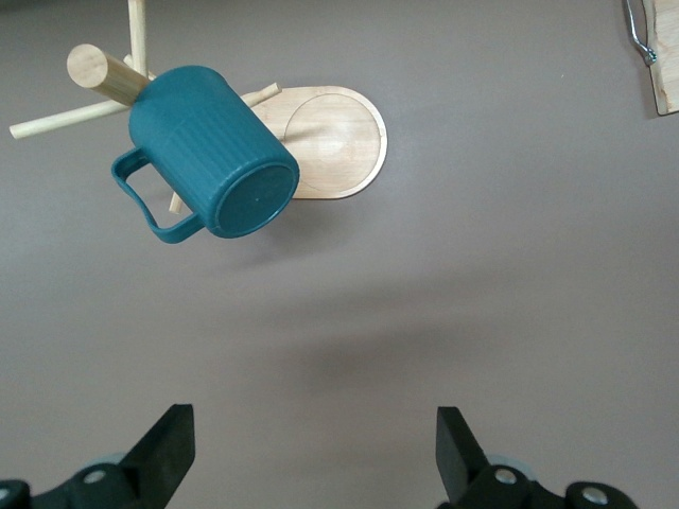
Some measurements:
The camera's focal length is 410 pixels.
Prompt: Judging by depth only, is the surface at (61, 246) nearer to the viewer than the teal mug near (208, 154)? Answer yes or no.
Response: no

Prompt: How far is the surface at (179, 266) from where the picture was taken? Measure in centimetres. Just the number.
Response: 54.8

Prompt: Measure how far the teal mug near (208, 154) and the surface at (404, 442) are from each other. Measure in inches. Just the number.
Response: 18.5

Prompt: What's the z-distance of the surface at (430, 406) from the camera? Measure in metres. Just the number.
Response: 0.552

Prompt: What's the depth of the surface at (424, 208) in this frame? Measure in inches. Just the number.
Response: 20.6

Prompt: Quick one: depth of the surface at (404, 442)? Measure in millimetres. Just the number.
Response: 559

